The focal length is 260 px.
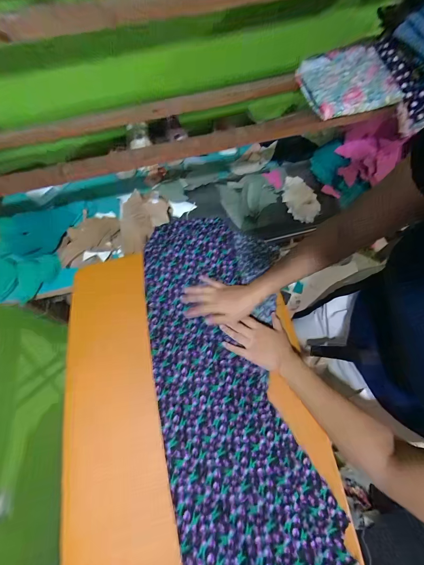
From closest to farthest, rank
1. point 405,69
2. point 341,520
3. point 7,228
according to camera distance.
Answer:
point 341,520 → point 405,69 → point 7,228

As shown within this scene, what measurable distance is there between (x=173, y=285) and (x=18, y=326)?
0.672 m

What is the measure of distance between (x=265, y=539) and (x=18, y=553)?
0.759m

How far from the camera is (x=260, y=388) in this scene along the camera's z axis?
484 millimetres

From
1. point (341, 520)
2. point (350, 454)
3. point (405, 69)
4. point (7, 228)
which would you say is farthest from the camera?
point (7, 228)

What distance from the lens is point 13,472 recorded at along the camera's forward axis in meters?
0.815

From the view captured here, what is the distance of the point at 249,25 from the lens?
2.331ft

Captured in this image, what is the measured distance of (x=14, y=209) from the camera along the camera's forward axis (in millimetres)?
855

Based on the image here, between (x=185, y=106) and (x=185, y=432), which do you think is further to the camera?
(x=185, y=106)

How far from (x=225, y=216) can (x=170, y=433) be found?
0.570 metres

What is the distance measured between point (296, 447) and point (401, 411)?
0.188 metres

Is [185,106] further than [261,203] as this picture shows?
No

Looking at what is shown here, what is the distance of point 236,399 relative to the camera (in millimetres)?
511

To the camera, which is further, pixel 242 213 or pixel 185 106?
pixel 242 213

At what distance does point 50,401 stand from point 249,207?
1048 mm

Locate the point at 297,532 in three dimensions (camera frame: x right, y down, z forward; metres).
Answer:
(0.137, 0.399, 0.420)

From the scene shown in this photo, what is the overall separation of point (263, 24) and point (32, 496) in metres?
1.540

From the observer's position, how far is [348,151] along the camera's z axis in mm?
848

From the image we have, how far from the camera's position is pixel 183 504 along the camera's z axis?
1.425 ft

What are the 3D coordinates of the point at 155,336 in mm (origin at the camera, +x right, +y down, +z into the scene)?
(-119, 115, 556)

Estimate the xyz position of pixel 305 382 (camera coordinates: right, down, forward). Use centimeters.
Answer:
(14.8, 15.9, 41.6)

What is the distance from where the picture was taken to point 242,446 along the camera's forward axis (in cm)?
47.2

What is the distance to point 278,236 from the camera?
779 millimetres
